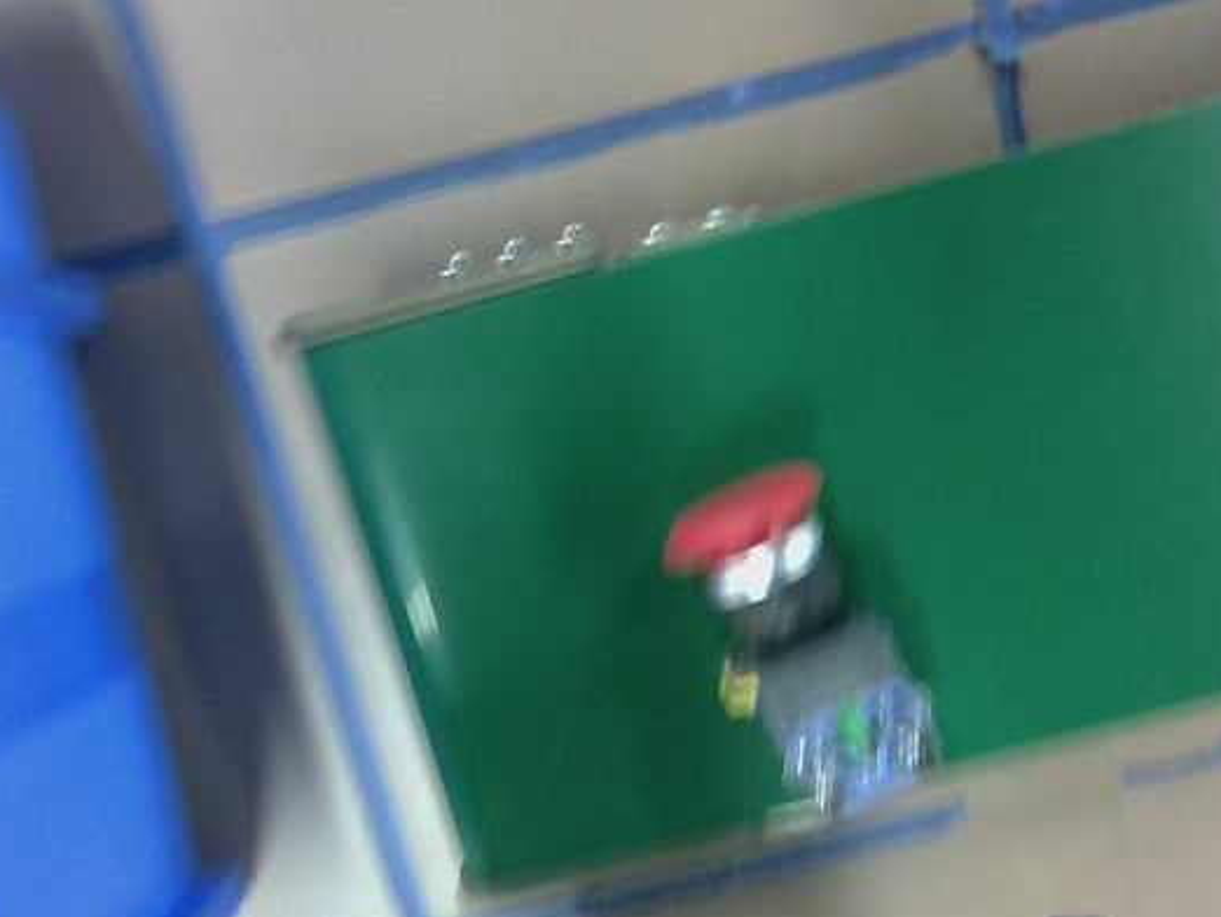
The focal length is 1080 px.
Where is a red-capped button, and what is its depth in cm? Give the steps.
Pixel: (761, 506)
Edges: (665, 553), (823, 477)
Apparent size = √((823 − 665)² + (553 − 477)²) = 175 px
True size ≈ 4.7 cm
Distance from the camera = focal length × true size ÷ apparent size = 1080 × 4.7 ÷ 175 = 29.0 cm
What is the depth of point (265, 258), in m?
0.350
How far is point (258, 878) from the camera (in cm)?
38.3
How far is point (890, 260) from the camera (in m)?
0.286
